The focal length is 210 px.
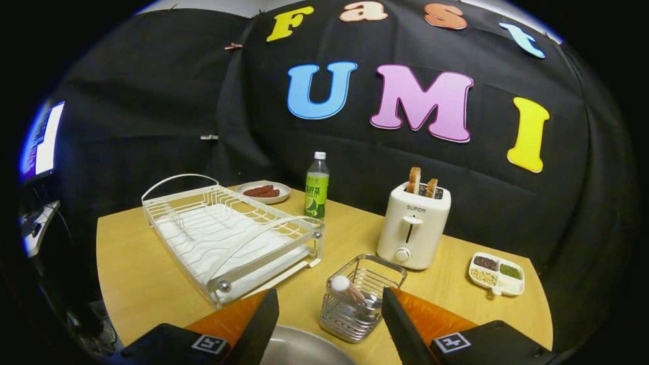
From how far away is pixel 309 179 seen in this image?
0.545m

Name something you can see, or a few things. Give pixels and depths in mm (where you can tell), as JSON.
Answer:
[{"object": "wire basket", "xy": [361, 297]}, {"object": "toaster", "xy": [413, 226], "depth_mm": 355}, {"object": "white dish rack", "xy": [224, 239], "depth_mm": 419}]

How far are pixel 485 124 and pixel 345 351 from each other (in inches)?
30.78

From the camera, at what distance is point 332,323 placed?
0.202 meters

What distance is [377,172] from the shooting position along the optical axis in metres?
0.723

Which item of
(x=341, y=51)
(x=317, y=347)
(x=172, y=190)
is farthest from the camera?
(x=172, y=190)

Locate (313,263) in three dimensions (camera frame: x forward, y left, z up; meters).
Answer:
(0.377, 0.022, -0.174)

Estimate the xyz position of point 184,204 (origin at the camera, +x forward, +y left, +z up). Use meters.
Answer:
(0.578, 0.451, -0.065)

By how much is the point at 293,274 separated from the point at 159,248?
0.326 metres

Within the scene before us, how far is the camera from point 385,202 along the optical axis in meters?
0.725

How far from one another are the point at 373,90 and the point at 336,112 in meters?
0.170

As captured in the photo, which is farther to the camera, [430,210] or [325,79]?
[325,79]

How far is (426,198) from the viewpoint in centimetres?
37.2

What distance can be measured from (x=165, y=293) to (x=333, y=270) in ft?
1.038

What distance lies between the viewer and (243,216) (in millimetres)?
538

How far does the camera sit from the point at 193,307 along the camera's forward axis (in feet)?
0.721

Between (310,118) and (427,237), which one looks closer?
(427,237)

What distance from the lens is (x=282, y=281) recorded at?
32.1cm
